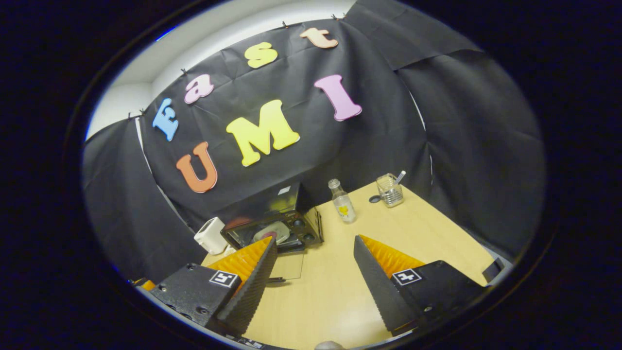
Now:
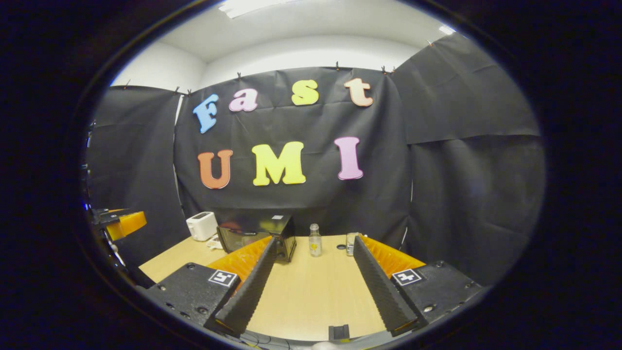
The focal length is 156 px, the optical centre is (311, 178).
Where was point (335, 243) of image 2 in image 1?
[366, 197]
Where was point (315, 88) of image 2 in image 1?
[270, 47]
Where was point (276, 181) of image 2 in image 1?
[267, 151]
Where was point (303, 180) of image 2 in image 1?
[297, 137]
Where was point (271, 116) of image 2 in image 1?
[233, 89]
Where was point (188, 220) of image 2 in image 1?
[196, 237]
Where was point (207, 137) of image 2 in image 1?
[176, 142]
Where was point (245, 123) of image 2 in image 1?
[208, 107]
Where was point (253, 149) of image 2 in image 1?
[228, 129]
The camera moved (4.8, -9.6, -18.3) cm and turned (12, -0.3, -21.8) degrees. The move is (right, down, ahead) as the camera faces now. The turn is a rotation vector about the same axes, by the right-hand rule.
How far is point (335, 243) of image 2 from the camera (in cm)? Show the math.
Match in image 1: (366, 197)
Lens distortion: too large to triangulate
Depth: about 82.2 cm
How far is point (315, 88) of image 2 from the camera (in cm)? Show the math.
Match in image 1: (270, 47)
Lens distortion: too large to triangulate
Depth: about 106.7 cm
